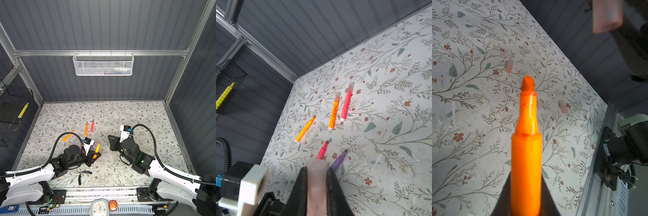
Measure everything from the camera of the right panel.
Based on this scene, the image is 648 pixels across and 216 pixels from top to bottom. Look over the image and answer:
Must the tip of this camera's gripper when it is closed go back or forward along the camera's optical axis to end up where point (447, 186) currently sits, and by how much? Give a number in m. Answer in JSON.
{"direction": "forward", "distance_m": 0.046}

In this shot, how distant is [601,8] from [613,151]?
1.225 feet

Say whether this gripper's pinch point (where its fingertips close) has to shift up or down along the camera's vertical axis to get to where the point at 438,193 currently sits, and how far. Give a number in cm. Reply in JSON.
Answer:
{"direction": "down", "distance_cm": 4.6}

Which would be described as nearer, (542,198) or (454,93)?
(542,198)

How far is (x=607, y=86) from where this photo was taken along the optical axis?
2.020ft

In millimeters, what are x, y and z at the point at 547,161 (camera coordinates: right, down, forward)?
(14, 102, 252)

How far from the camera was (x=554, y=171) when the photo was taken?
0.827ft

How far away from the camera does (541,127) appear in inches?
11.22

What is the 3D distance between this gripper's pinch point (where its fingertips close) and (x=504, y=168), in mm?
117

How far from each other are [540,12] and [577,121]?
0.567 m

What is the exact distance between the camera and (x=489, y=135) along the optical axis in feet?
0.660

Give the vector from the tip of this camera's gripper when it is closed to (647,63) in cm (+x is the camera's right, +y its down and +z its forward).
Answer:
(9.3, -8.2, 0.9)

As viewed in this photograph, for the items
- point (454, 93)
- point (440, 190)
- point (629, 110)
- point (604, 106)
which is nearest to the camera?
point (440, 190)

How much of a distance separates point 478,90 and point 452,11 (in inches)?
9.03

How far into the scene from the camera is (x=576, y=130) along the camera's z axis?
1.182 feet

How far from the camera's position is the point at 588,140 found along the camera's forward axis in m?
0.371

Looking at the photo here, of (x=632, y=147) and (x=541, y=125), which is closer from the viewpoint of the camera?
(x=541, y=125)

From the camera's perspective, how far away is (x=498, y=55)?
0.310 meters

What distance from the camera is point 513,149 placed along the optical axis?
0.180ft

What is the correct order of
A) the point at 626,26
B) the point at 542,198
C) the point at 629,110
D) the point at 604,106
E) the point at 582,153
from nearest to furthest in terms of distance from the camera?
the point at 542,198, the point at 626,26, the point at 582,153, the point at 604,106, the point at 629,110

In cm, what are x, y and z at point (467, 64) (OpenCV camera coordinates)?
(-15.4, -8.6, 23.8)

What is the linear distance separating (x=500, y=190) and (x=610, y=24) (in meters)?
0.214

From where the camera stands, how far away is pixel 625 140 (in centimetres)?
35.3

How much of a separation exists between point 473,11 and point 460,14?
55mm

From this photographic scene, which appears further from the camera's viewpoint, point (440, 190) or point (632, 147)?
point (632, 147)

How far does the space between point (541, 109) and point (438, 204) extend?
243 mm

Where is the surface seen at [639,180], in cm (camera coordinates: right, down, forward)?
(31.5, 21.8, 43.3)
